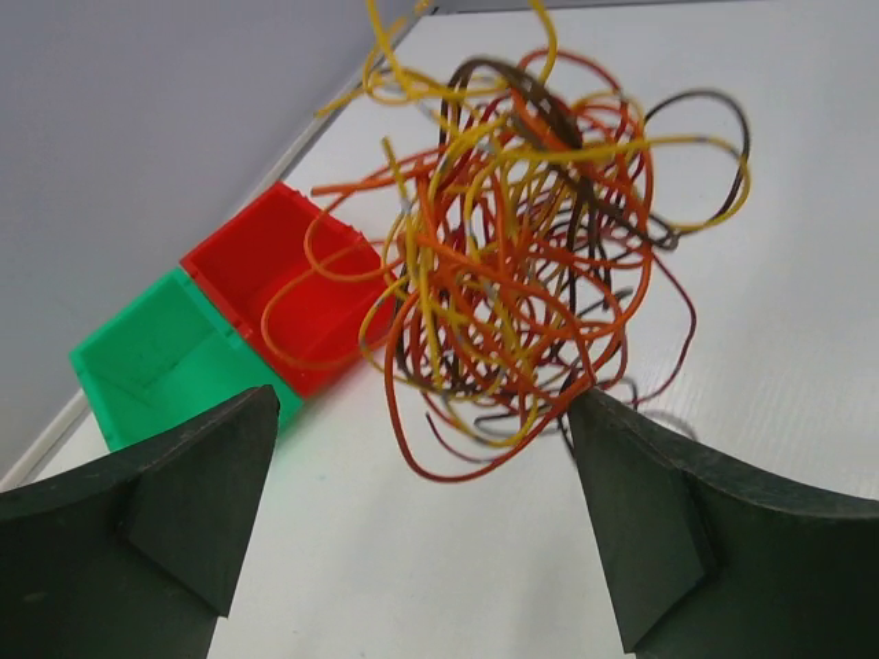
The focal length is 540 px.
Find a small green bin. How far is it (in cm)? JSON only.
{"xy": [169, 357], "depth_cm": 51.2}
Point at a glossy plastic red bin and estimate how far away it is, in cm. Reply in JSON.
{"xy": [254, 254], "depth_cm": 51.6}
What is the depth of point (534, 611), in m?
0.312
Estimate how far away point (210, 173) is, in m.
0.617
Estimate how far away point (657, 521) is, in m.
0.090
